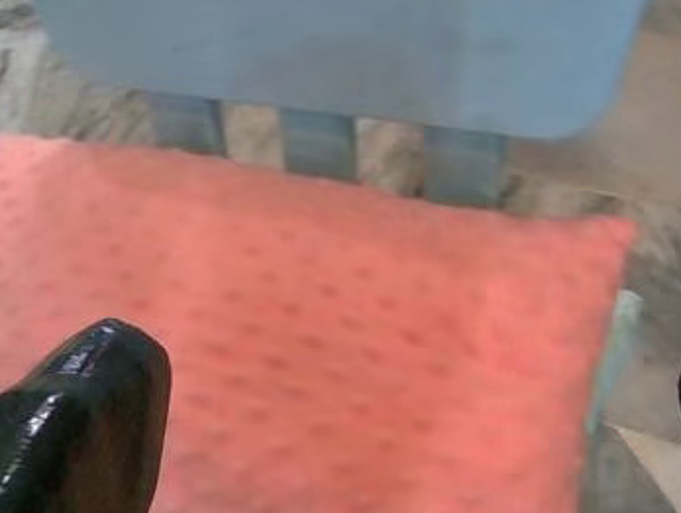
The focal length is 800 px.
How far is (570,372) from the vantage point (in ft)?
1.18

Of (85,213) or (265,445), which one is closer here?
(265,445)

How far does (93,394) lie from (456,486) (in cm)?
28.2

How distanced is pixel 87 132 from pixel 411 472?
0.96m

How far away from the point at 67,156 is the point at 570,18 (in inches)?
11.21

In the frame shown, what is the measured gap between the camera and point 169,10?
18.00 inches

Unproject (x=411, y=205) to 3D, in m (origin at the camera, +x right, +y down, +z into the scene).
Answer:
(0.037, -0.026, 0.416)

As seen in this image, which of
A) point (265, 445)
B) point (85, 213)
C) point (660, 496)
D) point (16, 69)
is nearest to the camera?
point (265, 445)

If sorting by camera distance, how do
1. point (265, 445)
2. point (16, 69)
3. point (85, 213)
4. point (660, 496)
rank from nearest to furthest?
point (265, 445)
point (85, 213)
point (660, 496)
point (16, 69)

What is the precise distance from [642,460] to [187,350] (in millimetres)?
565

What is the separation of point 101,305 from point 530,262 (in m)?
0.21

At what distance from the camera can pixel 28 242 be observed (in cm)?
42.5

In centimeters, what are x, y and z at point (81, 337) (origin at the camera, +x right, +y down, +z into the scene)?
(-3.1, 1.0, 9.5)

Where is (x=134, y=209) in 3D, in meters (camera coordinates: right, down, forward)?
(-0.107, -0.024, 0.424)

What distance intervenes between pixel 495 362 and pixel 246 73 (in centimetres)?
22.5

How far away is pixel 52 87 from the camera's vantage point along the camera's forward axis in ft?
4.10

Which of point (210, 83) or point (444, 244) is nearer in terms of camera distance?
point (444, 244)

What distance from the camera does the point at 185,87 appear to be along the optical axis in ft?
1.60

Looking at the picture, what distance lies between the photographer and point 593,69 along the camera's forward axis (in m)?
0.40

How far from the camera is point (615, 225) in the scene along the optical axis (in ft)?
1.31

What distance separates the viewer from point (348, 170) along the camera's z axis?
49.3cm

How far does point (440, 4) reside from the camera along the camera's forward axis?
0.41 meters

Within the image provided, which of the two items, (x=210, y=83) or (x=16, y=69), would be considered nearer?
(x=210, y=83)
